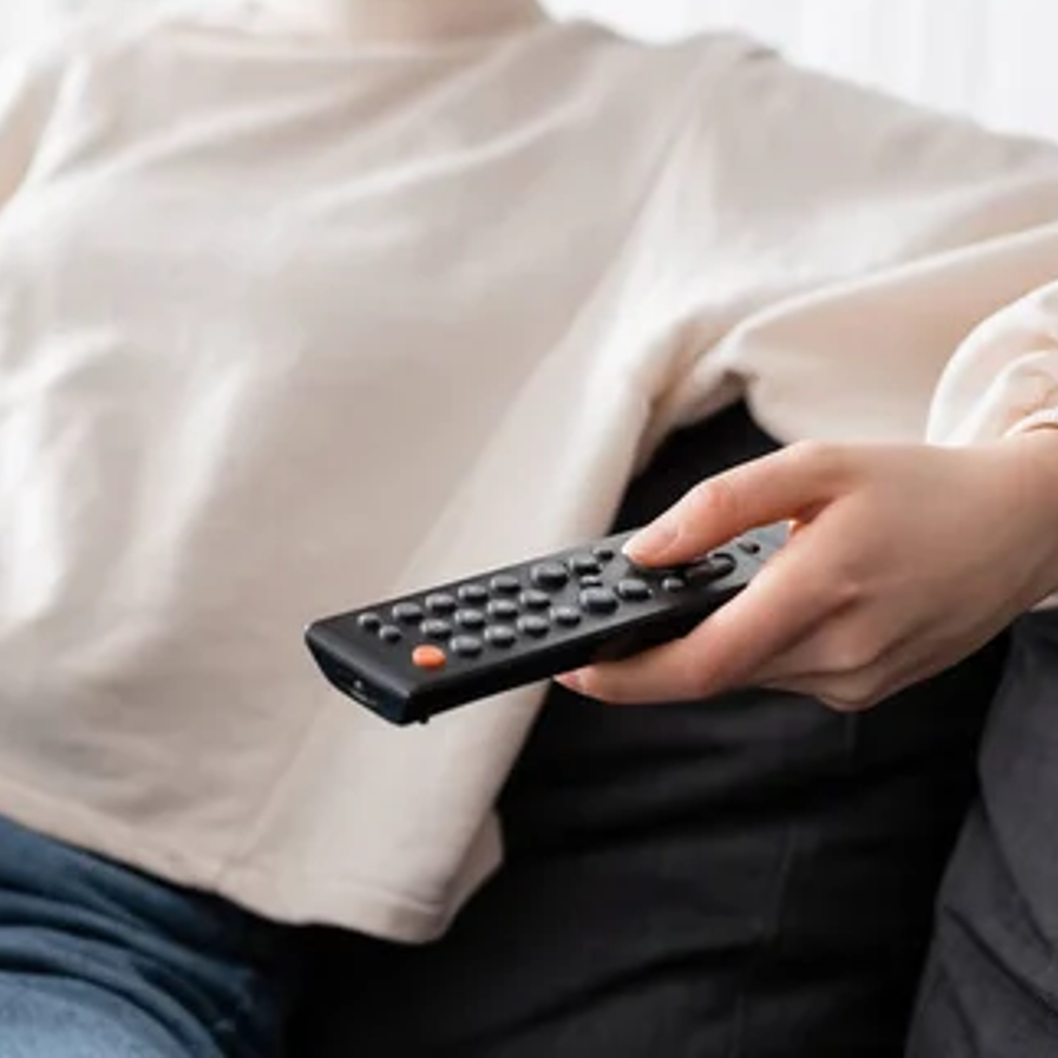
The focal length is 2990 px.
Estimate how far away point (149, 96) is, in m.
1.200
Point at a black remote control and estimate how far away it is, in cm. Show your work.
Pixel: (525, 623)
Edges: (322, 673), (784, 545)
Apparent size = sqrt((784 - 322)**2 + (673 - 545)**2) = 479 px
Actual size ~ 13.8 cm
Depth = focal length * actual size / apparent size = 2990 * 13.8 / 479 = 86.1 cm
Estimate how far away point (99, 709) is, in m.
1.053
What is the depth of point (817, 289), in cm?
102.6
